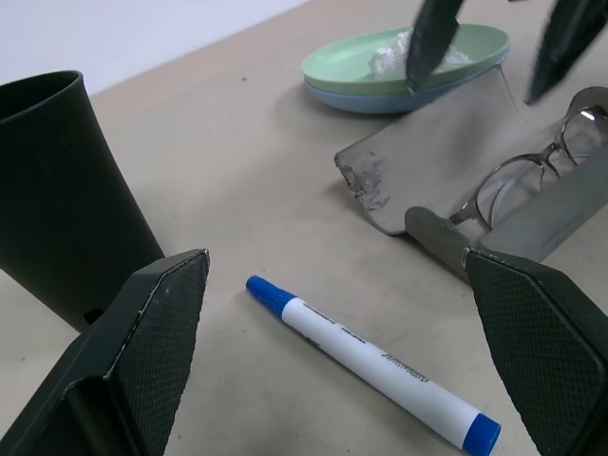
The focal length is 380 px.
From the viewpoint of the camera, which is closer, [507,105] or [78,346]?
[78,346]

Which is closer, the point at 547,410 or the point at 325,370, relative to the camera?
the point at 547,410

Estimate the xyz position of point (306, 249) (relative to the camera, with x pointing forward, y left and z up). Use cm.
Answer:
(19.7, -0.1, -1.0)

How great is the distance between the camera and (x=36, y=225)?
5.24 inches

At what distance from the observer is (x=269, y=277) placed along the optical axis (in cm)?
18.7

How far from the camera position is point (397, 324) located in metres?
0.151

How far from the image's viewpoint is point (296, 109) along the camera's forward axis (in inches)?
13.51

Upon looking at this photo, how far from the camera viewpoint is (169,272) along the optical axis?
7.8 cm

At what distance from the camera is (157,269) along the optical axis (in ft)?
0.263

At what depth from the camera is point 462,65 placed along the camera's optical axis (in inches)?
10.79

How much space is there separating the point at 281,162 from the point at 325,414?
186 mm

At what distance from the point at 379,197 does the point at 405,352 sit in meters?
0.092

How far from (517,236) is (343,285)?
7.6 centimetres

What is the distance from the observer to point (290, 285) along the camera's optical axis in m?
0.180

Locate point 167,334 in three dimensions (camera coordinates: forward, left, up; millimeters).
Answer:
(73, 27, -21)

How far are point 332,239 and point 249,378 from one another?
0.082m

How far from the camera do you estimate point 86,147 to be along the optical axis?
139 millimetres

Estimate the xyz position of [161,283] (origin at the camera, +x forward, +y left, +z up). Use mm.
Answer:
(73, 28, -10)

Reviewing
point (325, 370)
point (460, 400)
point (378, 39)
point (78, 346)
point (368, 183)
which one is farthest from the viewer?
point (378, 39)

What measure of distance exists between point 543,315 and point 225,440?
4.38 inches

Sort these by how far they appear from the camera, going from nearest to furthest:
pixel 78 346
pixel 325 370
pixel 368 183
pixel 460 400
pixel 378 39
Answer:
pixel 78 346
pixel 460 400
pixel 325 370
pixel 368 183
pixel 378 39

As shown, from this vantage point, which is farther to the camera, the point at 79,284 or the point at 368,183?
the point at 368,183

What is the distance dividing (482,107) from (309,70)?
0.615 ft
